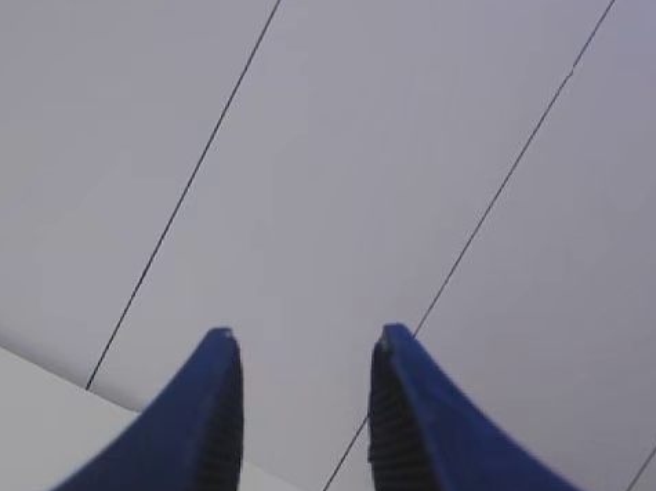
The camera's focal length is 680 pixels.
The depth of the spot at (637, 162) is 92 centimeters.
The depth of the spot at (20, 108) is 94 centimeters.
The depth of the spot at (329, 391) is 104 centimeters.
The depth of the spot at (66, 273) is 101 centimeters.
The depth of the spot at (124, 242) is 99 centimeters.
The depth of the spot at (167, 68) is 91 centimeters.
